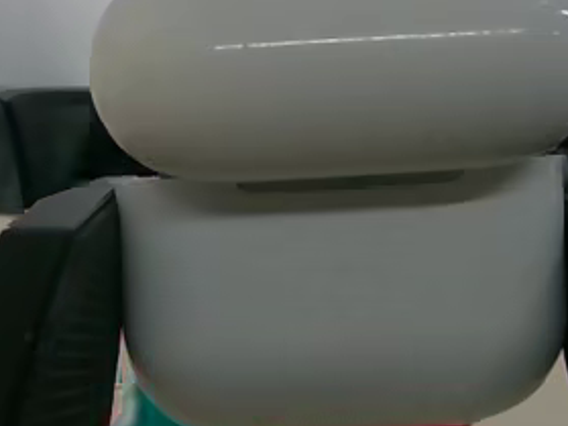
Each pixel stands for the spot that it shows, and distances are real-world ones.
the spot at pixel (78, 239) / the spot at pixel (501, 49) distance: 5 cm.
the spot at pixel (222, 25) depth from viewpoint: 8 cm.
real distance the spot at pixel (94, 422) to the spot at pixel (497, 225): 5 cm.
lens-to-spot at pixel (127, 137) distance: 8 cm.
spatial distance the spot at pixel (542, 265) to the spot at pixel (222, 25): 4 cm.
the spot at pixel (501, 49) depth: 8 cm.
